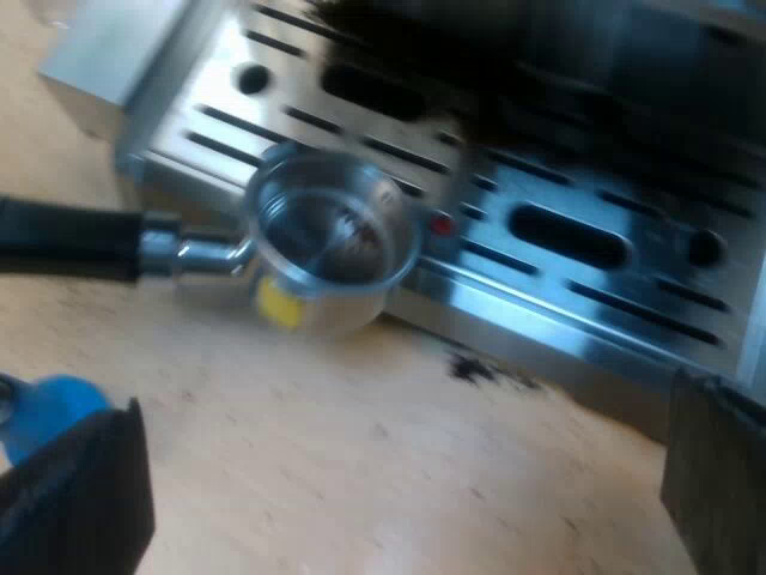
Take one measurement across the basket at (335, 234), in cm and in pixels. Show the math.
Physical size ≈ 7.9 cm
Opposite edges: (332, 151), (332, 333)
Size in pixels = 333 − 151 = 182 px
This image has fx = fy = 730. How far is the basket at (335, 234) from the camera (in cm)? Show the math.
Distance from the camera = focal length × physical size ÷ size in pixels = 730 × 7.9 ÷ 182 = 31.7 cm
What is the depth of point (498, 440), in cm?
35.4
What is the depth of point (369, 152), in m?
0.345
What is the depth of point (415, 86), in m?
0.358
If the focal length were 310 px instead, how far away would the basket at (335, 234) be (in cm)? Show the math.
Distance from the camera = focal length × physical size ÷ size in pixels = 310 × 7.9 ÷ 182 = 13.5 cm
